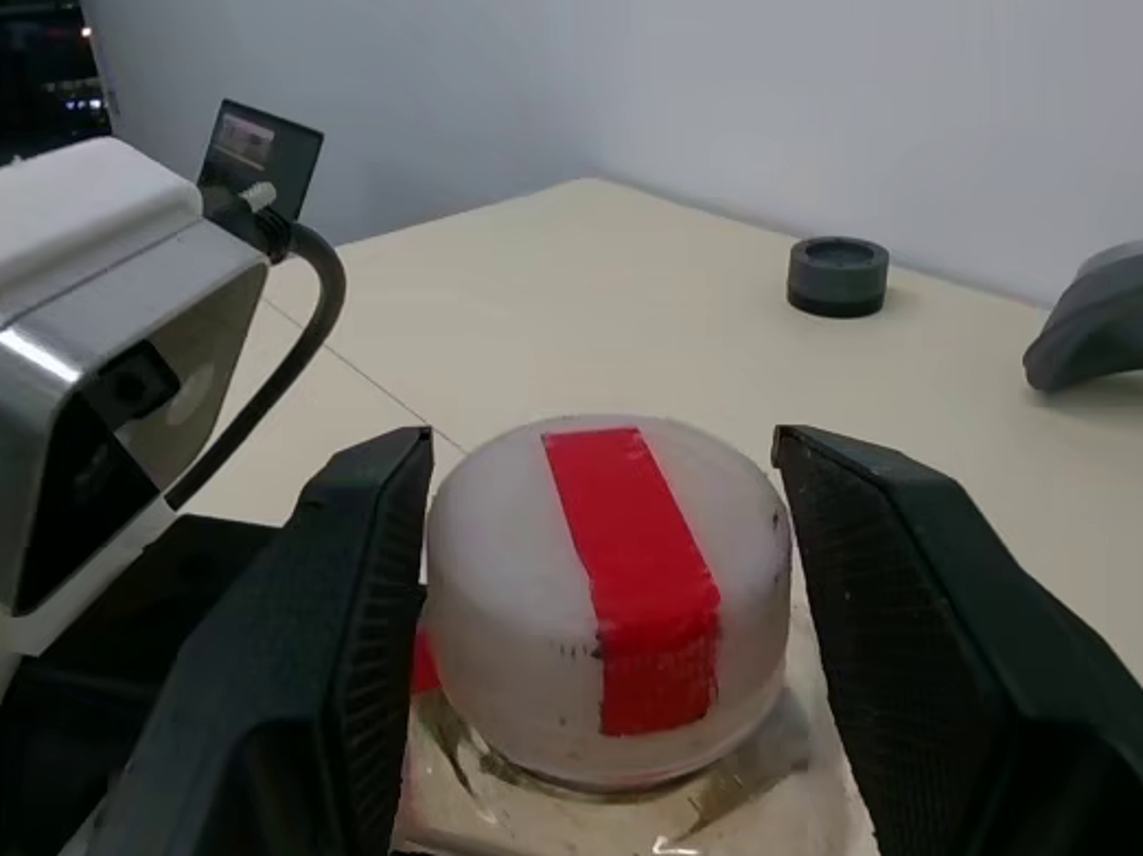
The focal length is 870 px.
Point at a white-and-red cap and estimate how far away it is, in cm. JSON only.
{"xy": [609, 603], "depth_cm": 7.8}
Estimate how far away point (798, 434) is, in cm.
9.3
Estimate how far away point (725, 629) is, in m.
0.080
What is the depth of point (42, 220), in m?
0.091
